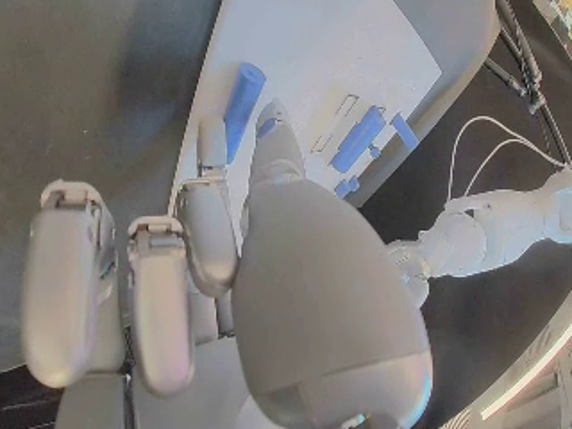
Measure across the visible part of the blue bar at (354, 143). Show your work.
True size: about 6.0 cm
Edge pixels: (334, 167), (381, 115)
Size in the image = sqrt((381 - 334)^2 + (167 - 115)^2) = 70 px
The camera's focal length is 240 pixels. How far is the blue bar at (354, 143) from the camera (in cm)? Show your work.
Depth = focal length * true size / size in the image = 240 * 6.0 / 70 = 20.6 cm
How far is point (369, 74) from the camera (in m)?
0.188
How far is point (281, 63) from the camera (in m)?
0.131
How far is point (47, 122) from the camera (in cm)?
7.9
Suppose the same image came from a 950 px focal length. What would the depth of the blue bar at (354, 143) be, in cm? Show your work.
Depth = focal length * true size / size in the image = 950 * 6.0 / 70 = 81.4 cm
